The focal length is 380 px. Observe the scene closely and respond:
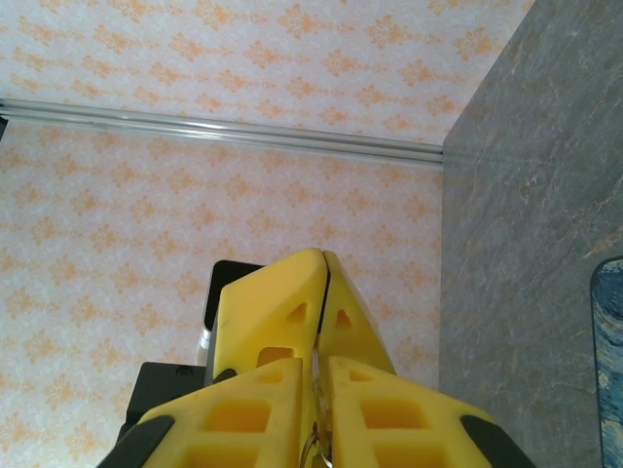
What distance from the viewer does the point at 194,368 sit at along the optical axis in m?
0.157

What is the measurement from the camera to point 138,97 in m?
0.752

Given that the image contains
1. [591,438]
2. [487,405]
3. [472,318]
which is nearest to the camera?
[591,438]

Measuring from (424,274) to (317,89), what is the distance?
399 mm

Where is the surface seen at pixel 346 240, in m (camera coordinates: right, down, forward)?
(0.061, 0.019, 0.759)

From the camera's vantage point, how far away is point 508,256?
0.432m

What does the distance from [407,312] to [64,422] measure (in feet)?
2.108

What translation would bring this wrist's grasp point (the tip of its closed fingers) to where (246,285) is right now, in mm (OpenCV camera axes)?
(-21, -19, 19)

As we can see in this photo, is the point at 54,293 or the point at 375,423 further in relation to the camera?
the point at 54,293

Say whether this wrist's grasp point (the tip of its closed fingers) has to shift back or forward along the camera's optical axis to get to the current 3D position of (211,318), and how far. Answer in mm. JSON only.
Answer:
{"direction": "forward", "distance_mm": 91}

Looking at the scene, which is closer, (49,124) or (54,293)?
(54,293)

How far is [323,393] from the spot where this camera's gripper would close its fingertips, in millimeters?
5

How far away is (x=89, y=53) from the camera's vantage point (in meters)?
0.648

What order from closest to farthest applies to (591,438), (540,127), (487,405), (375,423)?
1. (375,423)
2. (591,438)
3. (540,127)
4. (487,405)

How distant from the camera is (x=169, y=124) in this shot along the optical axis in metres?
0.806

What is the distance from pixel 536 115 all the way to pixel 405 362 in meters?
0.470

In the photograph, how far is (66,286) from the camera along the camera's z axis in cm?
72.8

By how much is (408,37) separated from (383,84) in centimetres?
10.4

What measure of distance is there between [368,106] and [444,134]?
0.546 feet

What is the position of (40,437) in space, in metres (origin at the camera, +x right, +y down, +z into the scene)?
(-0.478, 0.359, 0.657)

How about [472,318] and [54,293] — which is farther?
[54,293]

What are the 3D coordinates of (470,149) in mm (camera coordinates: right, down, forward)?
(241, -126, 588)

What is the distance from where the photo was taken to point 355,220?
77.1 centimetres

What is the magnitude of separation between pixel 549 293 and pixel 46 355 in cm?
80.9

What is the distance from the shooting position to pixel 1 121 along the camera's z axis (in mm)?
823

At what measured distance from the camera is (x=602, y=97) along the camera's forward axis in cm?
30.8

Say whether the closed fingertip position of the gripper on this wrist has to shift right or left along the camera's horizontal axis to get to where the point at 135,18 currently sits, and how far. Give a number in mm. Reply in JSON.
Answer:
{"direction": "left", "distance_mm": 268}
